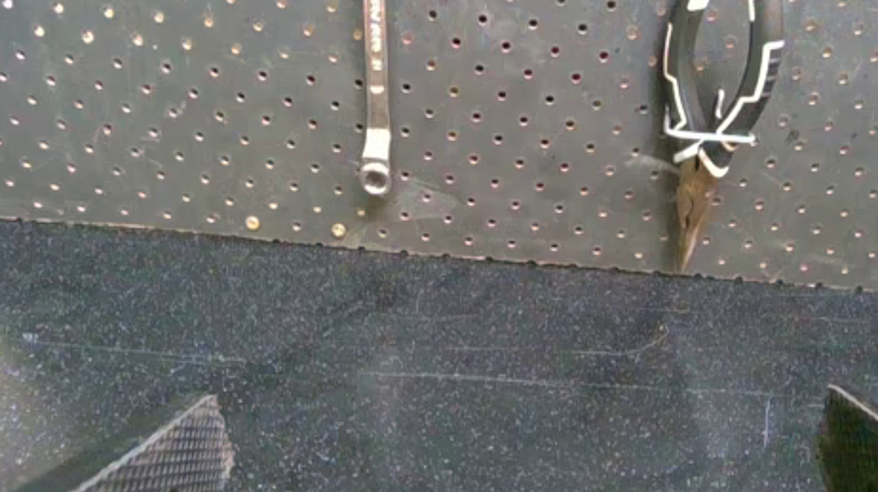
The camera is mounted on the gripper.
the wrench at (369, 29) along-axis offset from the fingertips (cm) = 24
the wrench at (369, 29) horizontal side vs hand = left
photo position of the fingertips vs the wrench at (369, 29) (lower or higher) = lower
